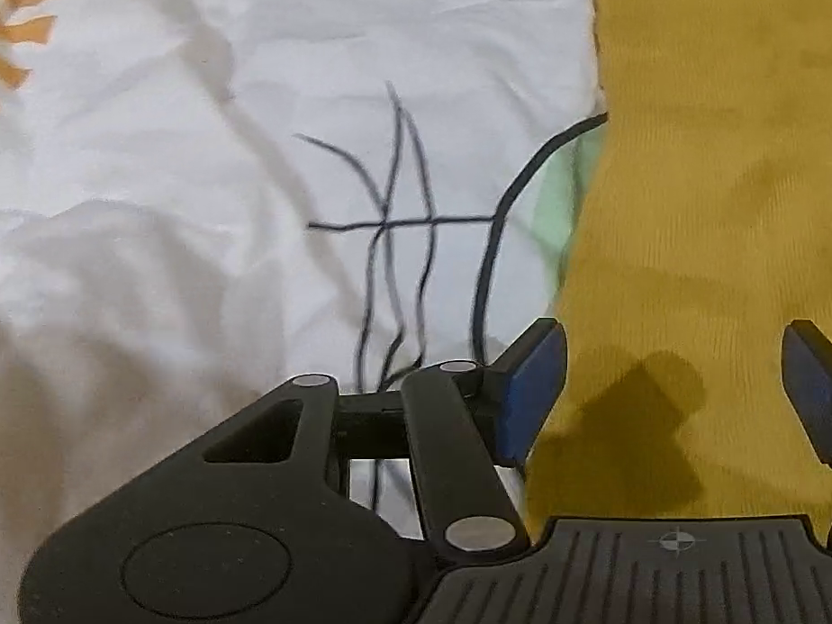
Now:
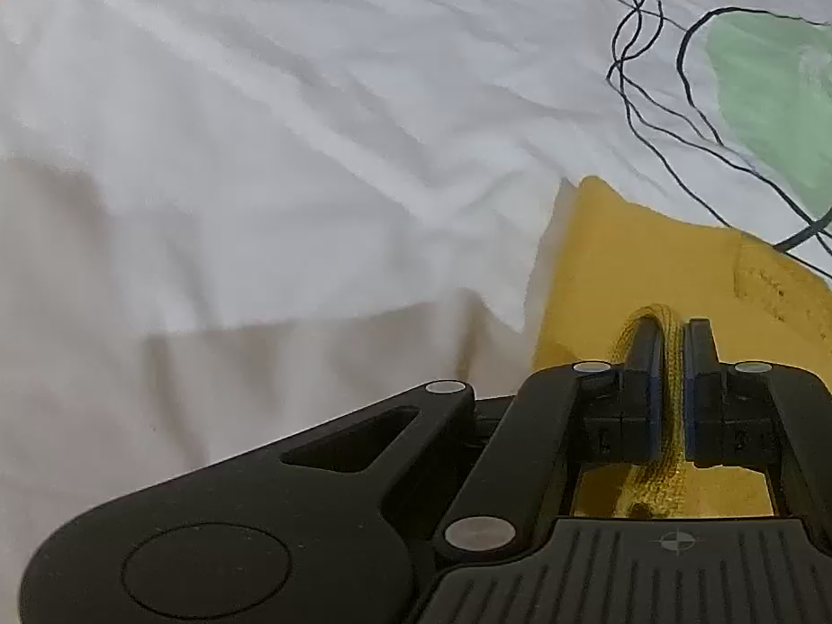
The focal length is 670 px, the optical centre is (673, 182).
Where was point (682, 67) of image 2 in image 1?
out of view
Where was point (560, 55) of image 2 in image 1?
out of view
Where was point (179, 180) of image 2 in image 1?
out of view
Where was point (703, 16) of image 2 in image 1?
out of view
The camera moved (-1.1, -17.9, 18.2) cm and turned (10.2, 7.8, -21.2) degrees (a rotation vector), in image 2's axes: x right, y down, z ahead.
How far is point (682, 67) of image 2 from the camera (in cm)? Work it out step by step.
Match in image 1: out of view, so can't triangulate
Estimated depth ≈ 41.3 cm
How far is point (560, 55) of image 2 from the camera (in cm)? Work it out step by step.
Match in image 1: out of view, so can't triangulate
Estimated depth ≈ 34.2 cm
